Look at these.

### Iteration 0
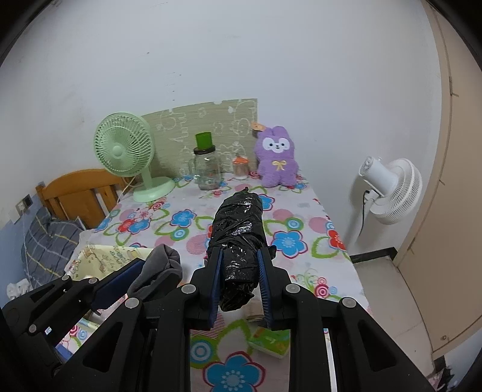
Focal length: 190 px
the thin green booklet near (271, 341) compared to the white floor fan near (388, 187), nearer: The thin green booklet
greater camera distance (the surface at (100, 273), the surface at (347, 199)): The surface at (347, 199)

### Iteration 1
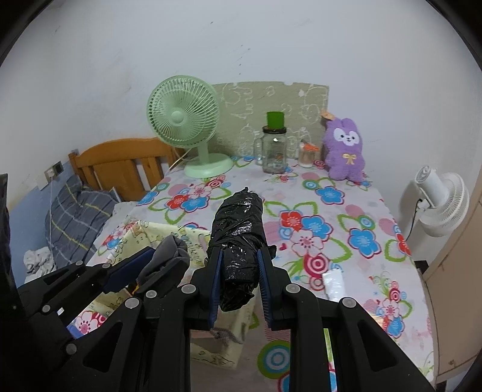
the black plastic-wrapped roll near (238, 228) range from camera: 14.1 cm
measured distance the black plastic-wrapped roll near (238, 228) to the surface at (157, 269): 7.2 cm
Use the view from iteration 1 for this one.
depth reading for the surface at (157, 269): 12.8 cm
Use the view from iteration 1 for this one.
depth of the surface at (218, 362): 11.3 cm

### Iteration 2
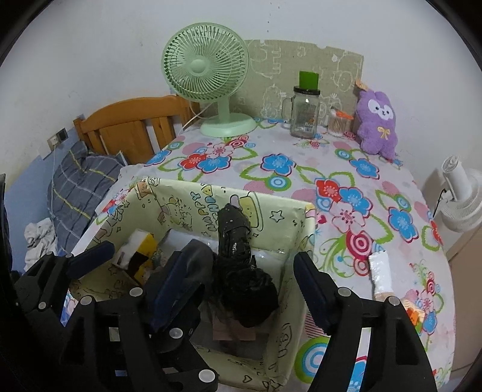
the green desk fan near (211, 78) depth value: 34.1 cm
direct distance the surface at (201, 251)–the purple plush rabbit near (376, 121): 53.6 cm
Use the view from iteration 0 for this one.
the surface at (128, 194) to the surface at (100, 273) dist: 45.5 cm
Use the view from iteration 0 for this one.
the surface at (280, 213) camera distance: 47.7 cm
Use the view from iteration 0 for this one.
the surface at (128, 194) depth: 66.3 cm
